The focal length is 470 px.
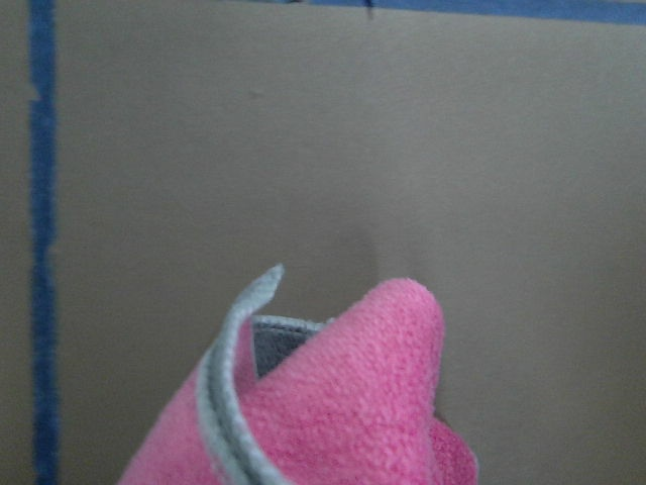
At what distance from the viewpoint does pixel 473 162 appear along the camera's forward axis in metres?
0.191

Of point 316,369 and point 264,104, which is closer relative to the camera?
point 316,369

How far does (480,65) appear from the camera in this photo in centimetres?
19.1

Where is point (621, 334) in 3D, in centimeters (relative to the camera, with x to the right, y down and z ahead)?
(12.5, 3.9, 19.6)

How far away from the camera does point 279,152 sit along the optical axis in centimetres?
18.4

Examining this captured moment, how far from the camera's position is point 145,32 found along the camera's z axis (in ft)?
0.592

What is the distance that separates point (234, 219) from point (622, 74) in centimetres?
17.3

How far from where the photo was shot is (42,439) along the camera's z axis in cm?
17.7

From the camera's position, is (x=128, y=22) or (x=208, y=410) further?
(x=128, y=22)

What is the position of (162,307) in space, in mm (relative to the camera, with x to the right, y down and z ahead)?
(-63, 26, 181)

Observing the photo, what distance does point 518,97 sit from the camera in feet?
0.630

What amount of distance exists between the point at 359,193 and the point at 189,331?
0.086 metres

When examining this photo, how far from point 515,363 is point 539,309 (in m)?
0.024

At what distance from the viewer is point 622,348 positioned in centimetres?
19.6

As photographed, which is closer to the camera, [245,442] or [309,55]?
[245,442]

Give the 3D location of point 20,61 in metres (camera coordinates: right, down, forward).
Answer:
(-0.116, -0.068, 0.177)

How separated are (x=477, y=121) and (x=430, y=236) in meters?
0.051

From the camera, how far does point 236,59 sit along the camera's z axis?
18.3 centimetres

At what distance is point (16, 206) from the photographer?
0.177 m

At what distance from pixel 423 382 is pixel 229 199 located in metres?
0.102

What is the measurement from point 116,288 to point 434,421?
13.3 centimetres
